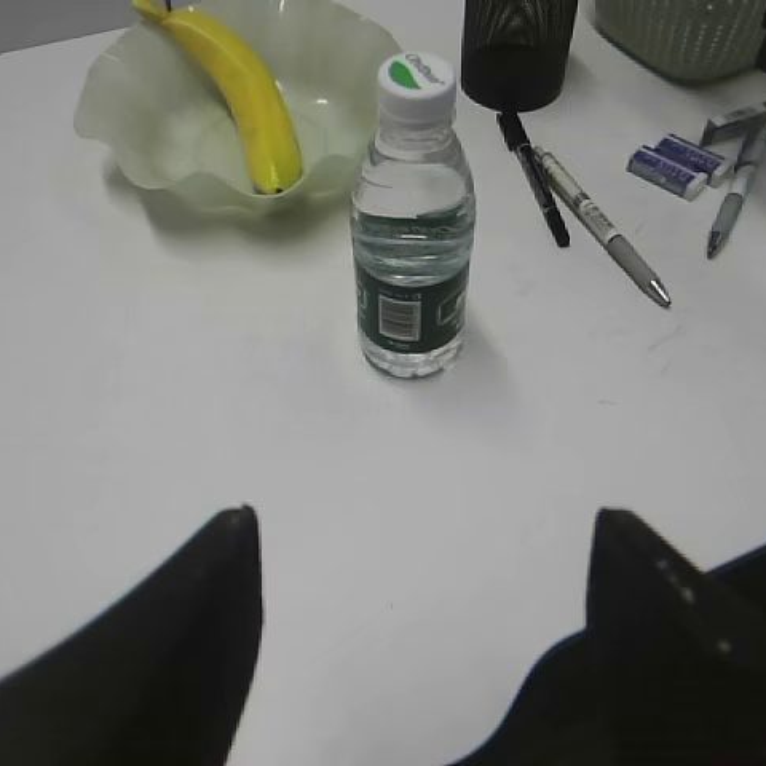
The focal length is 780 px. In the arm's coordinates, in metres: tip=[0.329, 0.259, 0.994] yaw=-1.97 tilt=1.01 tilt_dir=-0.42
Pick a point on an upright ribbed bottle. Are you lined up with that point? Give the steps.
Upright ribbed bottle: at (410, 240)
Where the gripper would land if lowered straight down: below the picture
Offset right in the picture ≈ 0.002 m
Offset up in the picture ≈ 0.205 m
Picture right, in the arm's axes = (cos(yaw), sin(yaw)) = (cos(-1.97), sin(-1.97)) = (-0.389, -0.921)
Picture up, in the arm's axes = (-sin(yaw), cos(yaw)) = (0.921, -0.389)
Move = offset right × picture right + offset up × picture up = 0.002 × (-0.389, -0.921) + 0.205 × (0.921, -0.389) = (0.188, -0.082) m
Goal = tip + move = (0.329, 0.259) + (0.188, -0.082) = (0.517, 0.177) m
Distance to move = √(0.188² + (-0.082)²) = 0.205 m
Lined up (within 0.02 m)? 0.205 ≥ 0.02, so no
